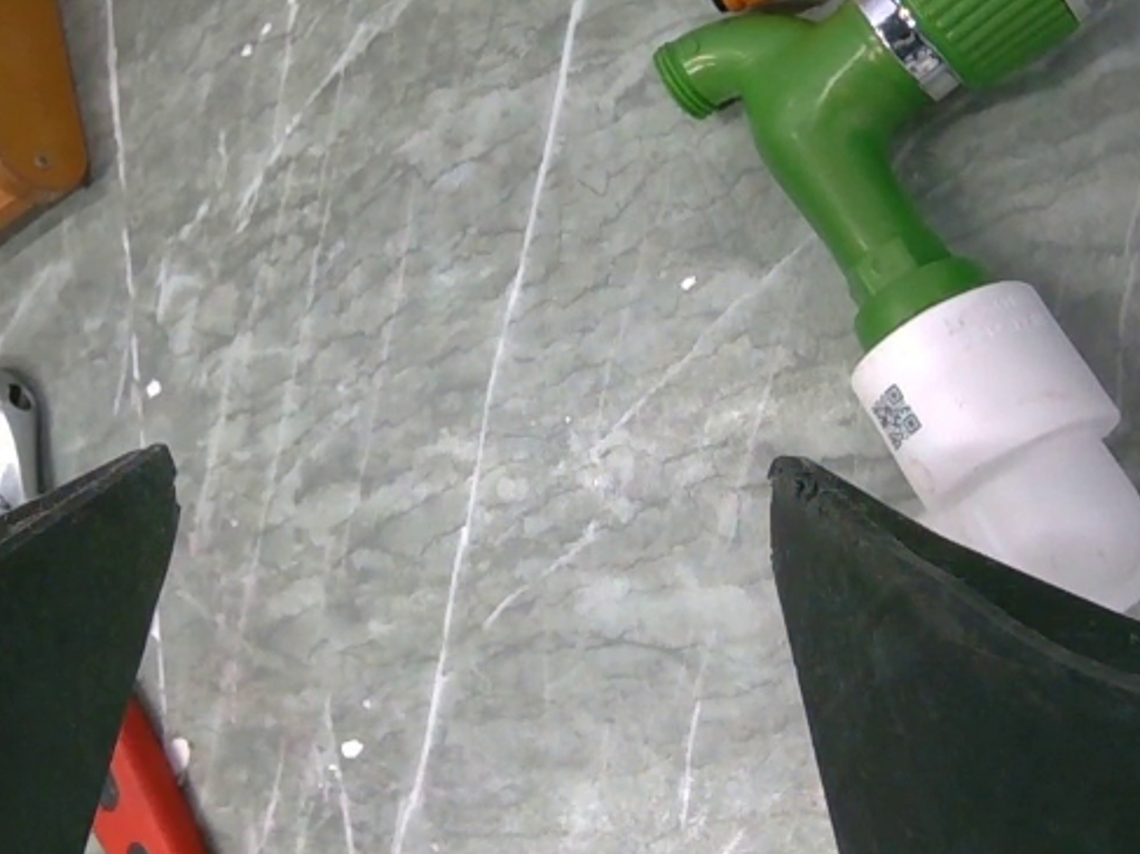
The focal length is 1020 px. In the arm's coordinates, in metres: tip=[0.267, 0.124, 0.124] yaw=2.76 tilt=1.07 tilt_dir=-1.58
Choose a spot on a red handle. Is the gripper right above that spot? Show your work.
Red handle: pixel (150, 836)
Spot straight below the gripper: (749, 457)
Offset right in the picture ≈ -0.199 m
Offset up in the picture ≈ -0.126 m
Picture right, in the arm's axes = (cos(yaw), sin(yaw)) = (cos(2.76), sin(2.76)) = (-0.928, 0.372)
Picture up, in the arm's axes = (-sin(yaw), cos(yaw)) = (-0.372, -0.928)
Move = offset right × picture right + offset up × picture up = -0.199 × (-0.928, 0.372) + (-0.126) × (-0.372, -0.928) = (0.232, 0.043) m
Goal = tip + move = (0.267, 0.124) + (0.232, 0.043) = (0.499, 0.167) m
Distance to move = √(0.232² + 0.043²) = 0.236 m
Lined up (within 0.02 m)? 0.236 ≥ 0.02, so no
